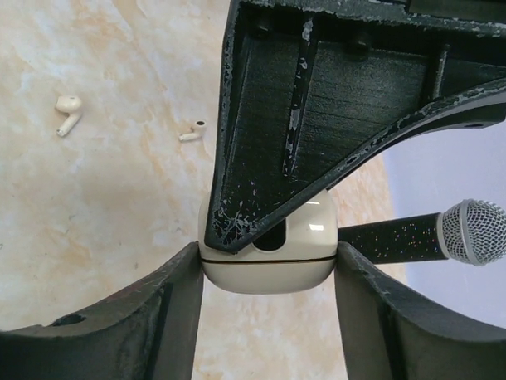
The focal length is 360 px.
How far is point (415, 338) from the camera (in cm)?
6.4
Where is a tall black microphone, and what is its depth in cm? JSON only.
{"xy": [467, 234], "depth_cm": 26.1}
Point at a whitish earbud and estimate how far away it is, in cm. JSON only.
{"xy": [69, 104], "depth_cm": 26.9}
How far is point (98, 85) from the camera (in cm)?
29.4
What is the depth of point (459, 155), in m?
0.599
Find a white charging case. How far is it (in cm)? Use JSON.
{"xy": [289, 269], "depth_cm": 13.1}
